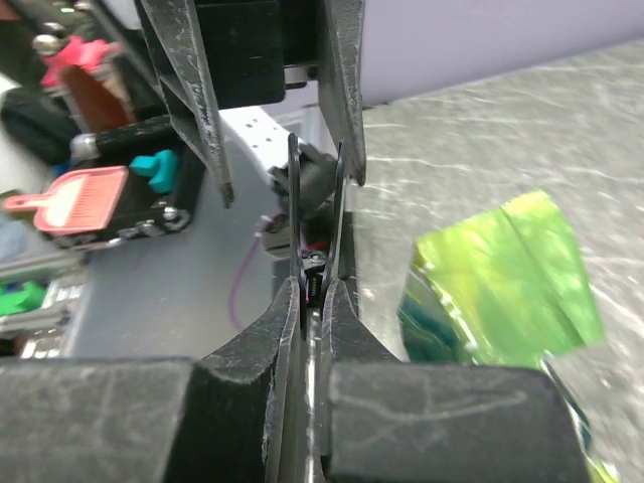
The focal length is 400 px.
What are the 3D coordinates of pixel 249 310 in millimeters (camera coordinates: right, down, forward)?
(-117, 103, 575)

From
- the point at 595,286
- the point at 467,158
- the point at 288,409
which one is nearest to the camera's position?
the point at 288,409

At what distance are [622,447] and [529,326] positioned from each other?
0.21 m

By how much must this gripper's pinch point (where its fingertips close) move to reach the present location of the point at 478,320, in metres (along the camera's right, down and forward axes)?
(0.115, 0.042, 0.143)

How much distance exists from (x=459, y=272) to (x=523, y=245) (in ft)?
0.19

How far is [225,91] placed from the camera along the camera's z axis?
201 millimetres

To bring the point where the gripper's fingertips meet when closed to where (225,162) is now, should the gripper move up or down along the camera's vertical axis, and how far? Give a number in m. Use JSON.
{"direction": "up", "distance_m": 0.047}

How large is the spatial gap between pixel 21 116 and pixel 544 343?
9.212 feet

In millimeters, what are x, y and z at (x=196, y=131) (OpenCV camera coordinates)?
(-59, -48, 175)

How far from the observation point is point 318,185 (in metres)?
0.49

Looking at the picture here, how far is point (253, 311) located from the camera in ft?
1.88

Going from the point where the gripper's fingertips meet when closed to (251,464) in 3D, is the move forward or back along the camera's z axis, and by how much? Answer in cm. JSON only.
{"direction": "back", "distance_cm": 9.2}

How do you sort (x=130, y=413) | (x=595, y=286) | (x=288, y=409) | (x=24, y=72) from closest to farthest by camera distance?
(x=130, y=413), (x=288, y=409), (x=595, y=286), (x=24, y=72)

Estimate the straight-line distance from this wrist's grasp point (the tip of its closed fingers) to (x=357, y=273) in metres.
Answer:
0.42

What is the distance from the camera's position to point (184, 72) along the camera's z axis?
0.481 feet

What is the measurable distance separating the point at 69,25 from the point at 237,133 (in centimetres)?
101.6

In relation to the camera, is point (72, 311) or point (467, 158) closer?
point (467, 158)

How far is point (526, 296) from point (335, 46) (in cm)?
24.1

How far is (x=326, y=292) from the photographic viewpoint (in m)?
0.13

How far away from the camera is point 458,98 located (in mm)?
687

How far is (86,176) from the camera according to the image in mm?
737

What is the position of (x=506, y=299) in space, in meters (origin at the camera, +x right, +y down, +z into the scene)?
(0.136, 0.046, 0.303)

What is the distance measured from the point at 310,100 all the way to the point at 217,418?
0.80 metres

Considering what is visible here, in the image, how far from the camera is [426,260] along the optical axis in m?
0.32

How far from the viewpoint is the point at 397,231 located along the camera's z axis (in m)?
0.58

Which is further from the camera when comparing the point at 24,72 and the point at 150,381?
the point at 24,72

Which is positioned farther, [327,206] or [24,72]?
[24,72]
